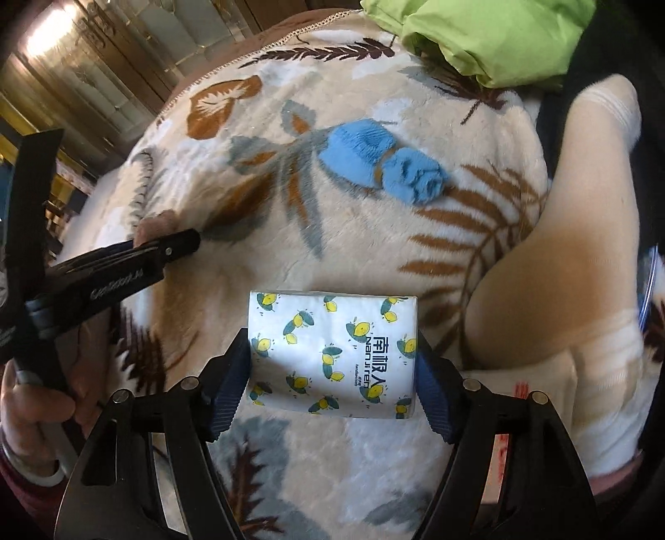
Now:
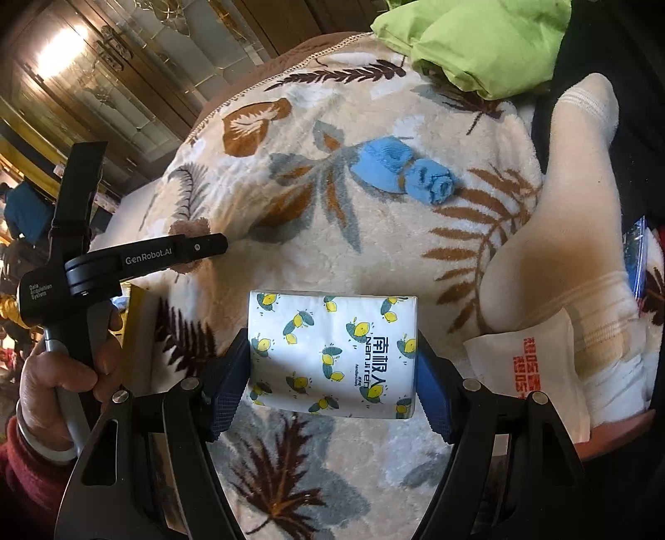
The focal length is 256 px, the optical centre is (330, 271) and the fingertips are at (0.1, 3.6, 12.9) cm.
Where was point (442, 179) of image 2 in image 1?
[430, 176]
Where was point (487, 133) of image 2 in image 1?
[486, 125]
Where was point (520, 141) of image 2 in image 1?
[526, 138]
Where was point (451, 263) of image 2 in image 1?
[434, 279]
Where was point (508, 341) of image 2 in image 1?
[497, 381]
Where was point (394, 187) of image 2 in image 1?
[369, 181]
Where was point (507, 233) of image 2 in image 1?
[503, 246]
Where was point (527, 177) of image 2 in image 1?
[532, 181]
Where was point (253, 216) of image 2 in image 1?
[207, 210]
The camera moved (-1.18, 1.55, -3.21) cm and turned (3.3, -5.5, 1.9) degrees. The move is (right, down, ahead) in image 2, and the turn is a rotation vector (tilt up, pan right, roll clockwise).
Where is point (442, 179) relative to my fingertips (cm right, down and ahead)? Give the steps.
In image 1: (430, 176)
Lens distortion: too large to triangulate
Depth by eye ≈ 14.7 cm
Right of the camera ≈ 7.3 cm
Down from the camera ≈ -6.0 cm
From the fingertips = (right, down, depth) - fingertips = (7.3, -6.0, 14.7) - (0.1, 3.6, 12.9) = (7.2, -9.6, 1.8) cm
Between the fingers? no
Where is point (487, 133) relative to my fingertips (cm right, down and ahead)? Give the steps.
In image 1: (486, 125)
Lens distortion: too large to triangulate
Depth by eye ≈ 16.9 cm
Right of the camera ≈ 13.8 cm
Down from the camera ≈ -12.1 cm
From the fingertips = (right, down, depth) - fingertips = (13.8, -12.1, 16.9) - (0.1, 3.6, 12.9) = (13.7, -15.7, 4.0) cm
Between the fingers? no
